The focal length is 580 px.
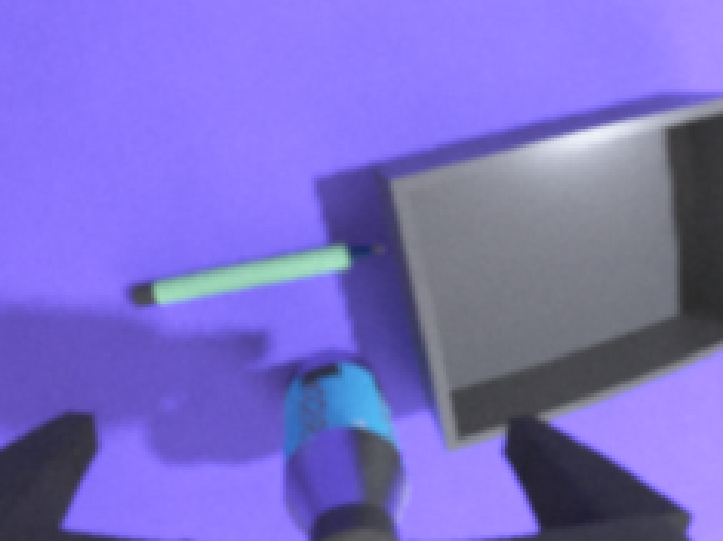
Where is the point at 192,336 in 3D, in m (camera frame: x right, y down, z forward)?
(-0.078, 0.031, 0.260)

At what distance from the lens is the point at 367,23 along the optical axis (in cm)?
23.1

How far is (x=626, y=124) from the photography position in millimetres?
210

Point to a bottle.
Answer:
(343,453)

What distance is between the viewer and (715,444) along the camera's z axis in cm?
32.2

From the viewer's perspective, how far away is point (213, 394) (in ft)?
0.885

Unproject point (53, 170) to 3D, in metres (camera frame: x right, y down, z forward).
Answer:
(-0.137, -0.043, 0.232)

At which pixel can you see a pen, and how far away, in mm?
[250, 275], 244 mm

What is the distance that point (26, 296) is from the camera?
0.246 meters

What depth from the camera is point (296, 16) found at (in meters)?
0.227

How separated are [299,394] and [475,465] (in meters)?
0.118

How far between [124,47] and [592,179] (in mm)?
220

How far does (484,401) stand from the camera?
264mm

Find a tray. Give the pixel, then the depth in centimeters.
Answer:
(576, 259), 26.9 centimeters

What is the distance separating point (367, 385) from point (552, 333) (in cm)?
9.9

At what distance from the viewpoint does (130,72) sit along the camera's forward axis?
22.4cm
